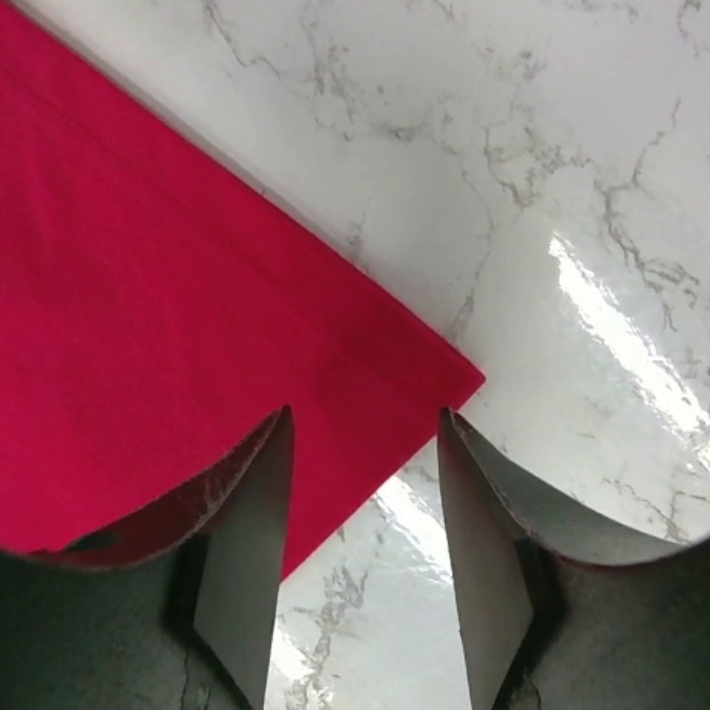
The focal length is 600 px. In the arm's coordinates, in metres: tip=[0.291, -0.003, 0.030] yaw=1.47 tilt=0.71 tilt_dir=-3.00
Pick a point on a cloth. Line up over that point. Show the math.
Cloth: pixel (103, 307)
Going straight down, the gripper lands at: (378, 405)
Gap right in the picture ≈ -0.081 m
Gap up in the picture ≈ 0.026 m
Picture right, in the arm's axes = (cos(yaw), sin(yaw)) = (cos(1.47), sin(1.47)) = (0.101, 0.995)
Picture up, in the arm's axes = (-sin(yaw), cos(yaw)) = (-0.995, 0.101)
Move = gap right × picture right + gap up × picture up = -0.081 × (0.101, 0.995) + 0.026 × (-0.995, 0.101) = (-0.034, -0.078) m
Goal = tip + move = (0.291, -0.003) + (-0.034, -0.078) = (0.257, -0.081) m
Length of the move = √((-0.034)² + (-0.078)²) = 0.085 m
Lined up before the move (within 0.02 m)? 0.085 ≥ 0.02, so no
